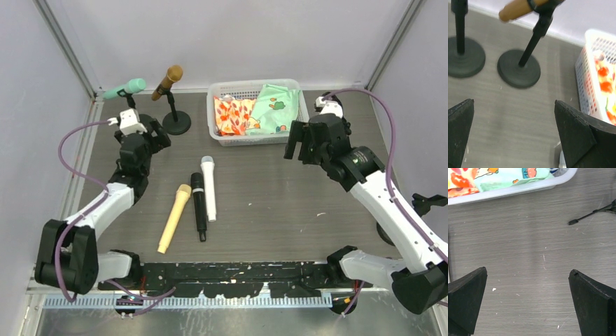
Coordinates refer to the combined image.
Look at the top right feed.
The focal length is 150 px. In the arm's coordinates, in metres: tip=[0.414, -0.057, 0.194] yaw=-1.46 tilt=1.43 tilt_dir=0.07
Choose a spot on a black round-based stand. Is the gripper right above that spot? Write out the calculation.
Black round-based stand: at (519, 72)
Spot straight below the gripper: (488, 138)
Error right in the image ~ 0.053 m
Error up in the image ~ 0.153 m
Image right, in the arm's axes = (cos(yaw), sin(yaw)) = (cos(-1.46), sin(-1.46)) = (0.111, -0.994)
Image up, in the arm's axes = (-sin(yaw), cos(yaw)) = (0.994, 0.111)
Move = error right * image right + error up * image up = 0.053 * (0.111, -0.994) + 0.153 * (0.994, 0.111) = (0.158, -0.036) m
Target = tip + move = (0.414, -0.057) + (0.158, -0.036) = (0.572, -0.093) m
Distance to move = sqrt(0.158**2 + (-0.036)**2) = 0.162 m
Lined up (within 0.02 m)? 0.162 >= 0.02, so no
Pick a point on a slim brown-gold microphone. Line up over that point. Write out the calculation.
Slim brown-gold microphone: at (517, 9)
Spot straight below the gripper: (488, 138)
Error right in the image ~ 0.007 m
Error up in the image ~ 0.179 m
Image right, in the arm's axes = (cos(yaw), sin(yaw)) = (cos(-1.46), sin(-1.46)) = (0.111, -0.994)
Image up, in the arm's axes = (-sin(yaw), cos(yaw)) = (0.994, 0.111)
Move = error right * image right + error up * image up = 0.007 * (0.111, -0.994) + 0.179 * (0.994, 0.111) = (0.179, 0.013) m
Target = tip + move = (0.414, -0.057) + (0.179, 0.013) = (0.593, -0.044) m
Distance to move = sqrt(0.179**2 + 0.013**2) = 0.179 m
Lined up before moving (within 0.02 m)? 0.179 >= 0.02, so no
